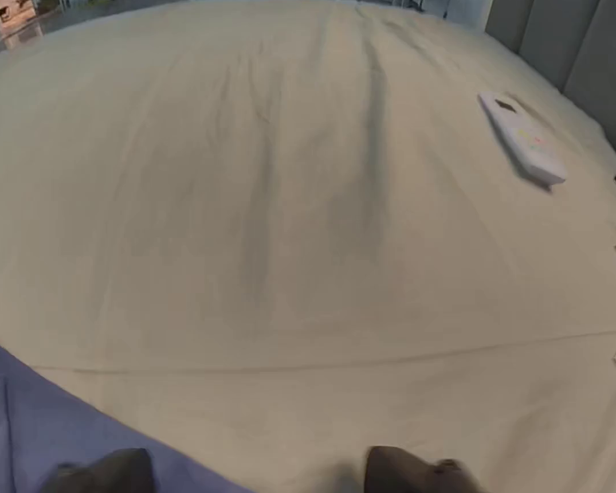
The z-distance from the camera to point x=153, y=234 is 5.7 in.
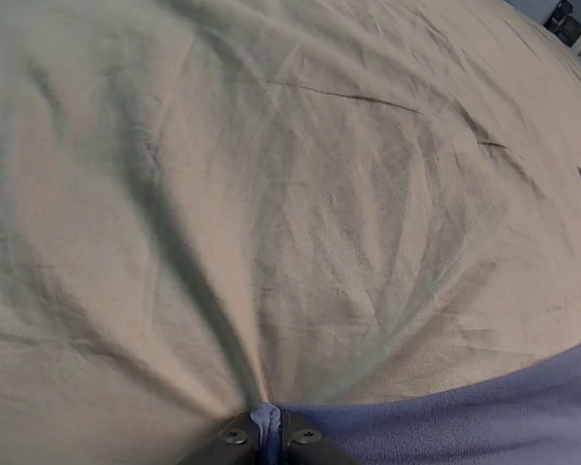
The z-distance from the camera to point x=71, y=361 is 3.5 in.
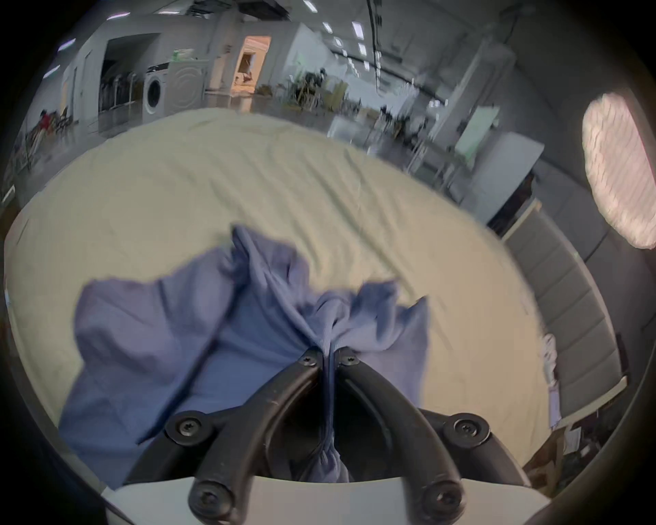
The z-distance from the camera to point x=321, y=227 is 11.8 in.
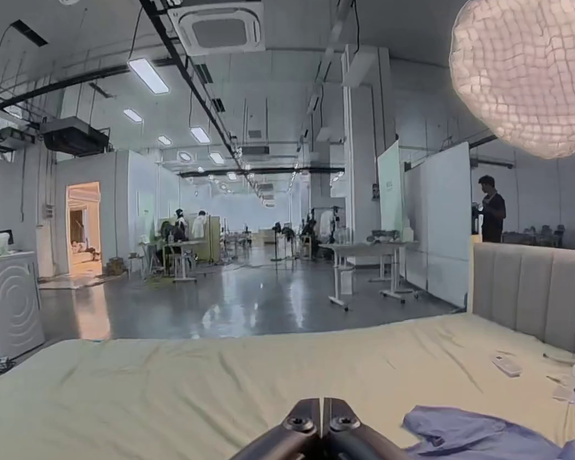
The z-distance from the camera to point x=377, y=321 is 111.2 in.
